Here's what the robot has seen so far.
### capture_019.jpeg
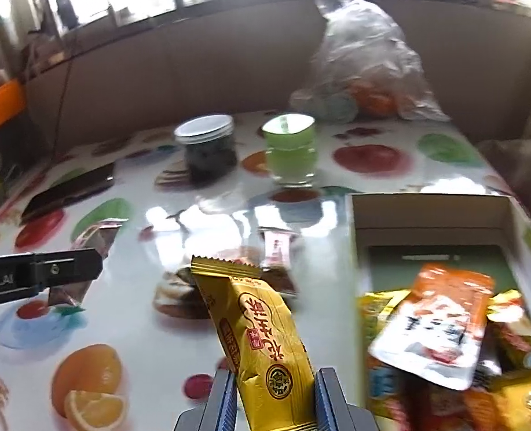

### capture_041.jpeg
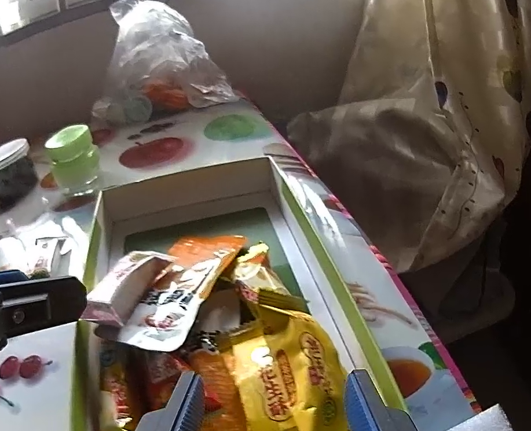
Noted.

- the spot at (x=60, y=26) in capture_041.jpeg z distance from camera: 20.0 inches
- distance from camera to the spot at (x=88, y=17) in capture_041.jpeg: 20.5 inches
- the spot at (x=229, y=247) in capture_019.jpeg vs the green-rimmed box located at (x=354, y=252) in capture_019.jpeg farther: The spot at (x=229, y=247) in capture_019.jpeg
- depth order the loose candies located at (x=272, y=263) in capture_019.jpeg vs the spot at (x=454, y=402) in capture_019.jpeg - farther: The loose candies located at (x=272, y=263) in capture_019.jpeg
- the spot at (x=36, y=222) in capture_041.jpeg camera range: 12.7 inches
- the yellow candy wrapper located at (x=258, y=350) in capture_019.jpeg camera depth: 4.3 inches
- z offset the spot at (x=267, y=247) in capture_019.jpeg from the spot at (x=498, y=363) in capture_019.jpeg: 4.2 inches
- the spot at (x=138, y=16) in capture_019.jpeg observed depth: 23.5 inches
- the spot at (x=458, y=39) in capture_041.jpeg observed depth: 18.0 inches
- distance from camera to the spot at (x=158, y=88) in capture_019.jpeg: 25.6 inches
